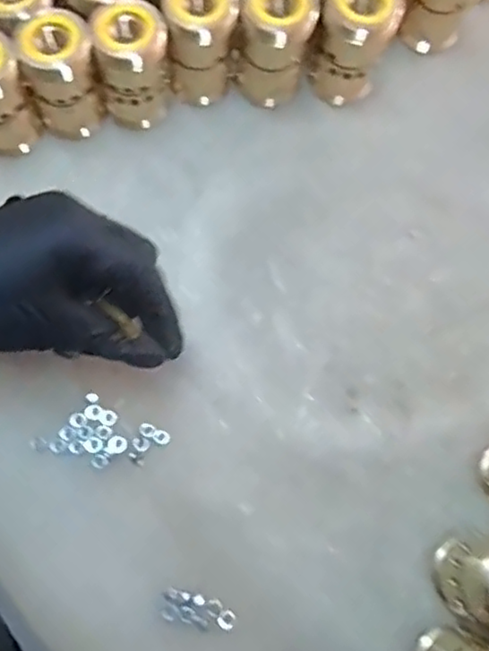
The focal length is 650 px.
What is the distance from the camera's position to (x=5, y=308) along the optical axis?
0.274m

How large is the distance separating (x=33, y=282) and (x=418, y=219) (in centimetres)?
24.4

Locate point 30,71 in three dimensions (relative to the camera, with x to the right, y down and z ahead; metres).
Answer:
(-0.120, -0.143, 0.350)

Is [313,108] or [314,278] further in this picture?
[313,108]

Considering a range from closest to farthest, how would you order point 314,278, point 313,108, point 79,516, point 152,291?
point 152,291 < point 79,516 < point 314,278 < point 313,108

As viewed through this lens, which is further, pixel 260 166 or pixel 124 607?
pixel 260 166

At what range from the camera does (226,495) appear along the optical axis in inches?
13.72

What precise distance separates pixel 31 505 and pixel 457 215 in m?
0.302

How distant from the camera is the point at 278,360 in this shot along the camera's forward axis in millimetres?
372

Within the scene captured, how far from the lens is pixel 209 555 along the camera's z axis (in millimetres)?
340

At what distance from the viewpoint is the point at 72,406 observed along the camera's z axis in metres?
0.351

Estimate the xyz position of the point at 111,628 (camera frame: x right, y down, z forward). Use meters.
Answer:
(-0.067, 0.152, 0.327)

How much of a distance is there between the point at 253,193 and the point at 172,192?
5.2cm

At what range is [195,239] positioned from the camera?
1.294 feet

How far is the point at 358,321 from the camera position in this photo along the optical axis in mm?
385

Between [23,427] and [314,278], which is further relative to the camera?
[314,278]

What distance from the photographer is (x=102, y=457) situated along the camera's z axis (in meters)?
0.345

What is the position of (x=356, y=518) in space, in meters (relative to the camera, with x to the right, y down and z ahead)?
(0.059, 0.101, 0.351)

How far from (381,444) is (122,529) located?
0.486 feet

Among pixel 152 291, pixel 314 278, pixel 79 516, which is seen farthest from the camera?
pixel 314 278

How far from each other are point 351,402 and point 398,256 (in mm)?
96

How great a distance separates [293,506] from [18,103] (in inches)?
10.77

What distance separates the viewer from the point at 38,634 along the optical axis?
1.064 ft
